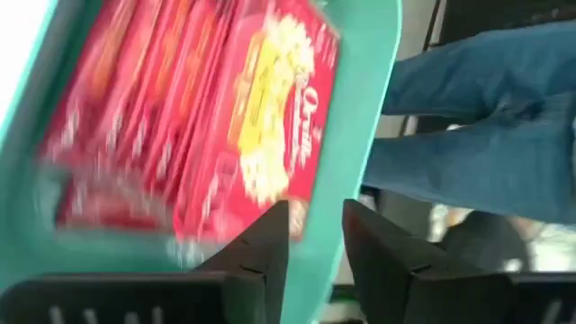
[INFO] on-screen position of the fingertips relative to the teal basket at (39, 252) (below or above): Above.
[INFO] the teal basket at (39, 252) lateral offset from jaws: Left 16.9 centimetres.
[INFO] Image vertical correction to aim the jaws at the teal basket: Down.
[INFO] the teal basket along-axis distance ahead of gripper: 5.5 centimetres.
